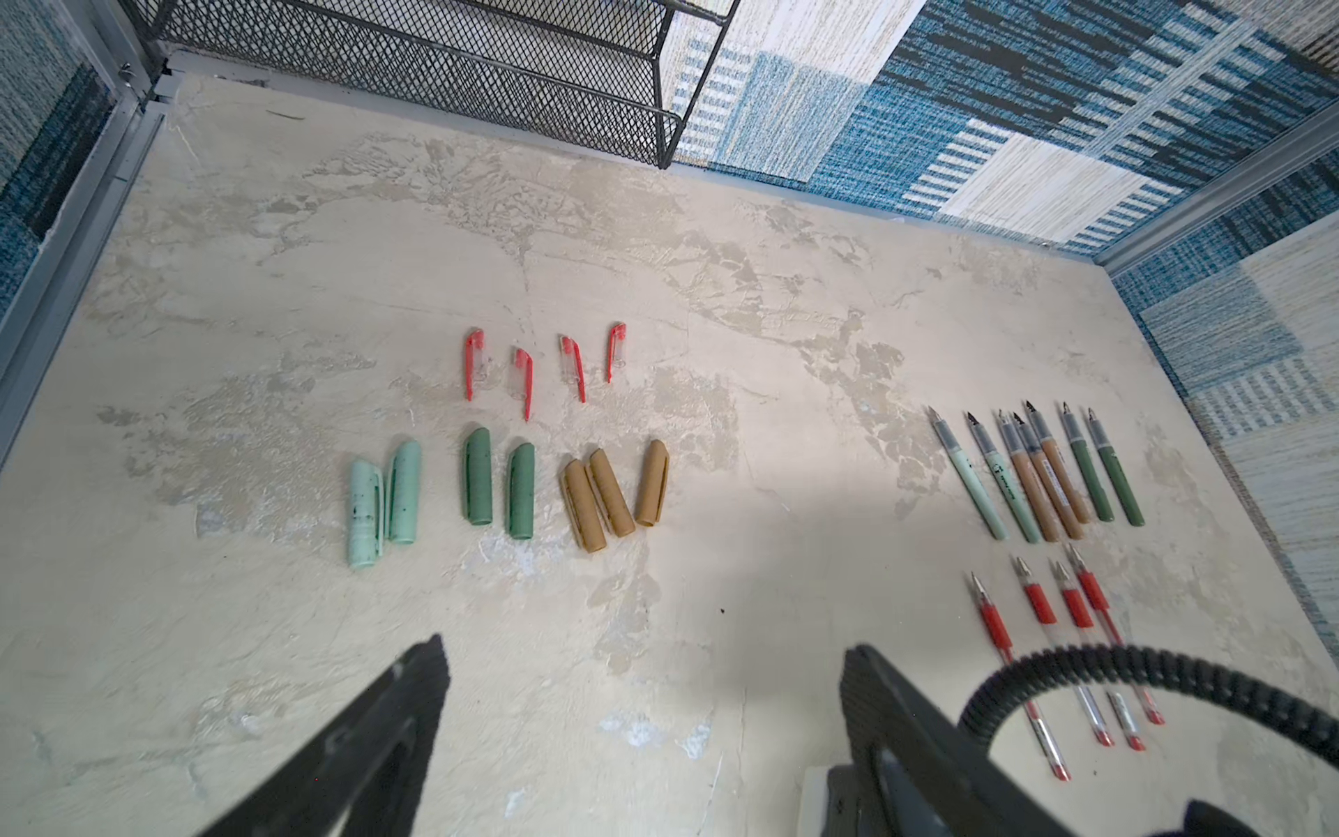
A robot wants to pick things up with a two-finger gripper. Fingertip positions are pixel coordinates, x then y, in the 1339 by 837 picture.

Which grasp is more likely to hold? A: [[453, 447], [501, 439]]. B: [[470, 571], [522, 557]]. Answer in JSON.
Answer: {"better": "A", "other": "misses"}

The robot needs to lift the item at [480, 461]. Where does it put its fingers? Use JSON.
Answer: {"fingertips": [[470, 425], [485, 538]]}

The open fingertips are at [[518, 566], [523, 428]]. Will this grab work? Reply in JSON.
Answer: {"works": true}

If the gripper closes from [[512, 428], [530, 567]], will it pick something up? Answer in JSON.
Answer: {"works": true}

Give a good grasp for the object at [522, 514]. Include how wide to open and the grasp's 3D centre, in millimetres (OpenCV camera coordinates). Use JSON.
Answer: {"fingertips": [[515, 558], [528, 435]], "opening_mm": 77, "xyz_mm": [-79, 54, 307]}

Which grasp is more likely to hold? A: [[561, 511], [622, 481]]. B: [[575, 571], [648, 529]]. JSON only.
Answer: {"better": "A", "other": "slips"}

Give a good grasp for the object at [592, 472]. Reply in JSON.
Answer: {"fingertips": [[556, 518], [630, 487]]}

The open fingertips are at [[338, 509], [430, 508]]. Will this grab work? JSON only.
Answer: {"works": true}

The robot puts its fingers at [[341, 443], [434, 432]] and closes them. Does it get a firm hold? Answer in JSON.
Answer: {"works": false, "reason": "slips"}

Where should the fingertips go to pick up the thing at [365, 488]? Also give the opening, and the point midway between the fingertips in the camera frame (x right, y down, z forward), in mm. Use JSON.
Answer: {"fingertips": [[329, 506], [439, 501]], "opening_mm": 58, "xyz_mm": [-153, 56, 280]}

